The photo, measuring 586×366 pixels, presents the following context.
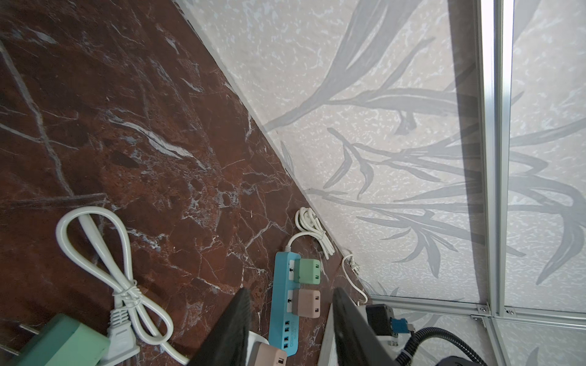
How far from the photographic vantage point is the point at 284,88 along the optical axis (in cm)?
41.9

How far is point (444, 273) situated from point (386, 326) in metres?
0.569

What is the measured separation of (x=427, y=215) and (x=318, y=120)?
0.366m

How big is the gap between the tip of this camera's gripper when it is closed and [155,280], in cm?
22.4

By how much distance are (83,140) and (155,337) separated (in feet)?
0.690

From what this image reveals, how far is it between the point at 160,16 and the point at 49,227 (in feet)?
0.980

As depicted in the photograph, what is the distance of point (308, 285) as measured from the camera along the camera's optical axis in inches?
19.39

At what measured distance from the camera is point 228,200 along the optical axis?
34.6 centimetres

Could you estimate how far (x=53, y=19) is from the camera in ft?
0.689

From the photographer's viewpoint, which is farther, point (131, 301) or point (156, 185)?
point (156, 185)

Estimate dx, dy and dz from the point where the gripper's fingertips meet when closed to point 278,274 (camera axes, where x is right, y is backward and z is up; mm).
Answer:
(-25, -302, -115)

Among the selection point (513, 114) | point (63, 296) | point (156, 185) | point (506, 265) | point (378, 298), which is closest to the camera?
point (63, 296)

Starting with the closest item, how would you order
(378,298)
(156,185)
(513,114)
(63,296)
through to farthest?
(63,296)
(156,185)
(513,114)
(378,298)

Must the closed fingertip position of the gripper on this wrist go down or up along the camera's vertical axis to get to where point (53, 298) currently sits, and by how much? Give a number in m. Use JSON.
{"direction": "down", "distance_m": 0.043}

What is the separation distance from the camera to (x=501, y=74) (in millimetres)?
278

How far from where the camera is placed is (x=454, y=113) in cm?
36.2

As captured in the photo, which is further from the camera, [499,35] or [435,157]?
[435,157]

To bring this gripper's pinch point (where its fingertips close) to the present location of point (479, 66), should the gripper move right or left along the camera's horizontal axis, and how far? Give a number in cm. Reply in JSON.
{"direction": "right", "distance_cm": 26.2}

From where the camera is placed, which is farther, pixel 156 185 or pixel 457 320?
pixel 457 320

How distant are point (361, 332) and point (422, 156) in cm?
45.2

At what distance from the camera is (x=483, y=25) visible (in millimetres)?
255

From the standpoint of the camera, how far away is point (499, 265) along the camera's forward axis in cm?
51.1

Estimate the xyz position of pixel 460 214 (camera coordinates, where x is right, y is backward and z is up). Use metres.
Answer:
(0.406, -0.496, -0.073)

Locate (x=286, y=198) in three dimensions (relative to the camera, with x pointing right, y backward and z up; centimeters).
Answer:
(-1.3, -48.2, -3.6)

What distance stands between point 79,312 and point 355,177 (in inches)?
19.55

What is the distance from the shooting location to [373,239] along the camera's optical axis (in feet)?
2.133

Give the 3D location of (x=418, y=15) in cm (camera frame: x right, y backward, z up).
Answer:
(18.1, -29.4, 22.3)
